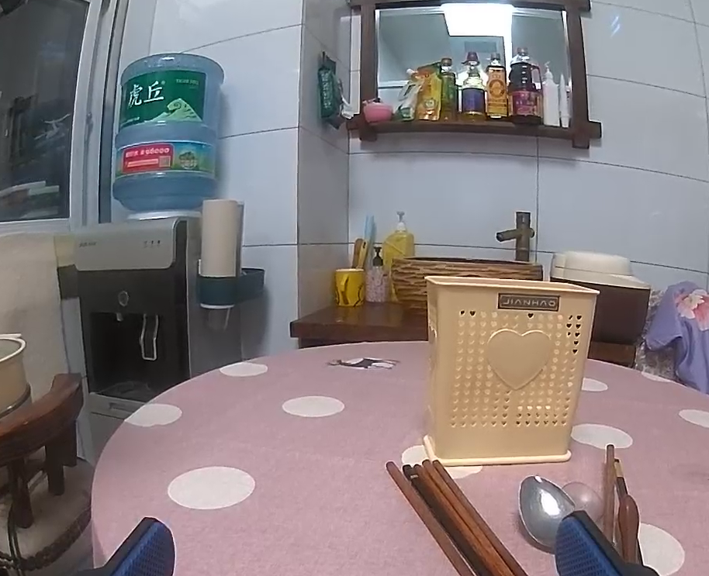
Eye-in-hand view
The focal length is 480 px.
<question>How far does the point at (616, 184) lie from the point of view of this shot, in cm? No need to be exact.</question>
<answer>130 cm</answer>
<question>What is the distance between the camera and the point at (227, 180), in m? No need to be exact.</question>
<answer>1.20 m</answer>
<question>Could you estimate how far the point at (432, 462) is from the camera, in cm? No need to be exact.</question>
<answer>37 cm</answer>
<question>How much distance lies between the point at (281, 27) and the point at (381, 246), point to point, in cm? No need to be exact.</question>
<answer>74 cm</answer>
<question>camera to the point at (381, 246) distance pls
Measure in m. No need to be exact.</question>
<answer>1.51 m</answer>
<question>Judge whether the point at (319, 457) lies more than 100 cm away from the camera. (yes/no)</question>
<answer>no</answer>
